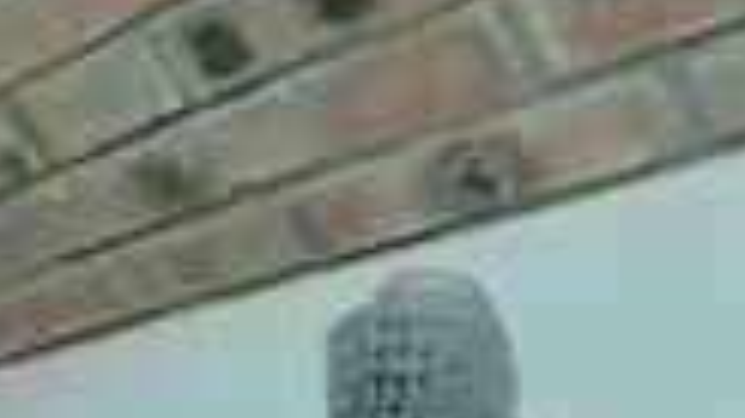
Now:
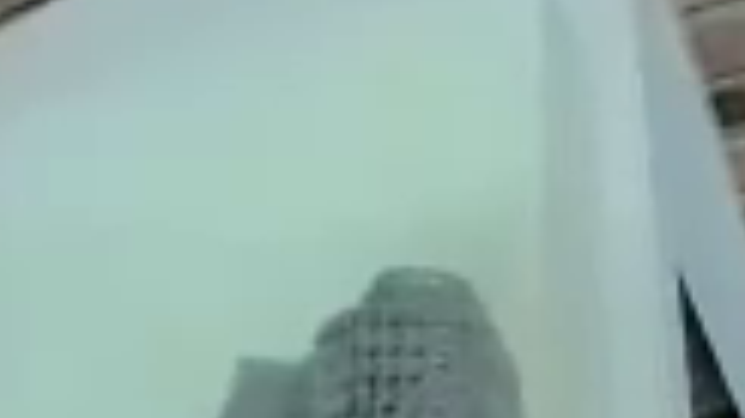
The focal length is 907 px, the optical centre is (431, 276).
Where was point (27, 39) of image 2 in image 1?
[225, 333]
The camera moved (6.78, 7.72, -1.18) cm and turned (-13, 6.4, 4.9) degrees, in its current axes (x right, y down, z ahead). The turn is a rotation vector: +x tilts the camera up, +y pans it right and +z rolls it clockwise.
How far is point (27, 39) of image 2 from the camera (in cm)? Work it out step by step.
Match in image 1: (225, 333)
Lens distortion: too large to triangulate
Depth by eye: about 55.1 cm
